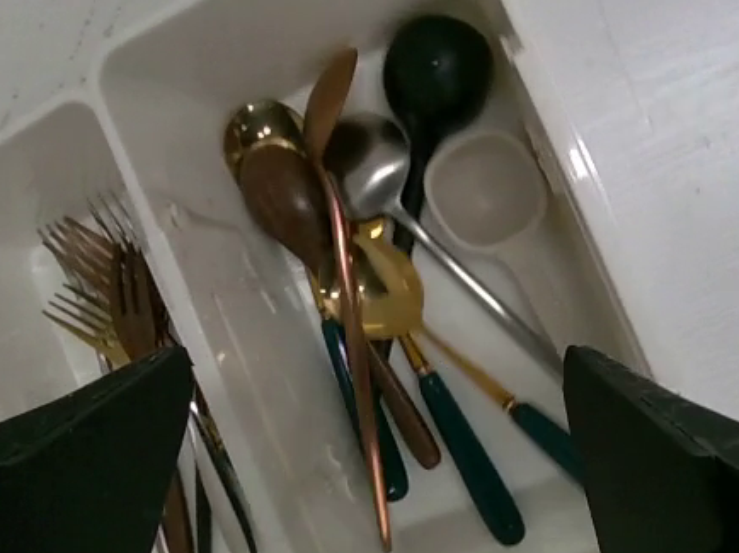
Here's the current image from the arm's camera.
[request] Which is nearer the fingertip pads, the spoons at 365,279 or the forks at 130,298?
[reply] The spoons
